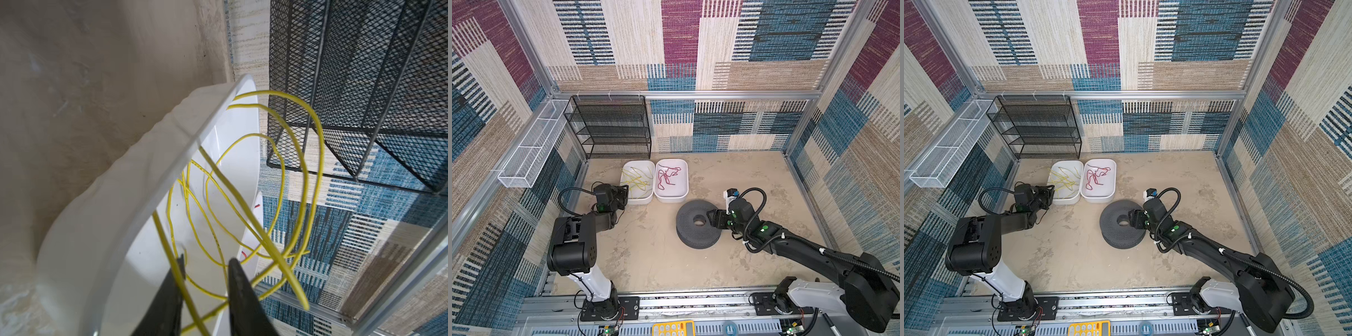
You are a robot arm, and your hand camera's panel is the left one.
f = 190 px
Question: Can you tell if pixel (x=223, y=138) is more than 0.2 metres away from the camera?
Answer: Yes

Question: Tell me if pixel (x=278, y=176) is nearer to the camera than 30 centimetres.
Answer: No

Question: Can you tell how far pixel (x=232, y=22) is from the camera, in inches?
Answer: About 11.9 inches

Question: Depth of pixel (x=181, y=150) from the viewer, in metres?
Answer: About 0.097 metres

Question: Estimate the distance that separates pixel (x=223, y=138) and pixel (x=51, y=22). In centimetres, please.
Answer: About 19.6 centimetres

